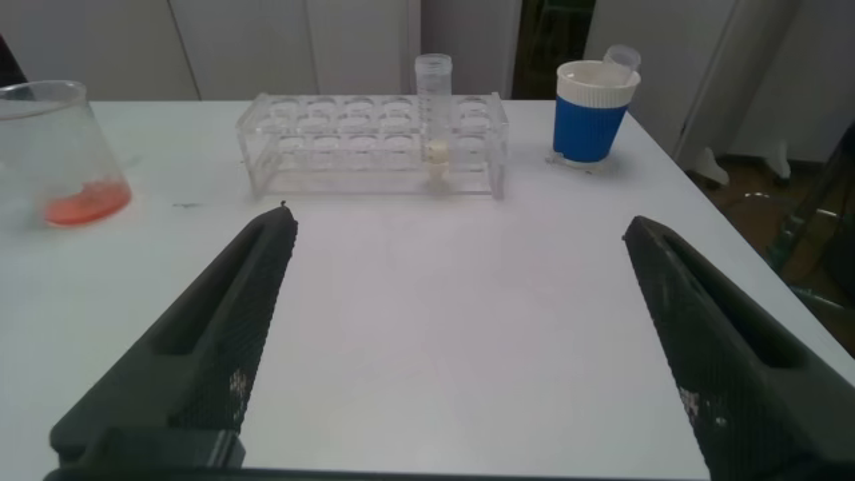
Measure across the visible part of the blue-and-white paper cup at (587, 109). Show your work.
Actual size ≈ 10.6 cm
Edges: (570, 164), (602, 64)
Apparent size = √((602 − 570)² + (164 − 64)²) = 105 px
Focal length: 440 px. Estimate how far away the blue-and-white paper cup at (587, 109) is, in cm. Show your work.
Depth = focal length × actual size / apparent size = 440 × 10.6 / 105 = 44.4 cm
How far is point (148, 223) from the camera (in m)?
0.386
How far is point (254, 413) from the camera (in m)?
0.247
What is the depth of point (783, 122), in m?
1.722
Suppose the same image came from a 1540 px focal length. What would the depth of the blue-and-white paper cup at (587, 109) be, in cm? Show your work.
Depth = focal length × actual size / apparent size = 1540 × 10.6 / 105 = 155.5 cm
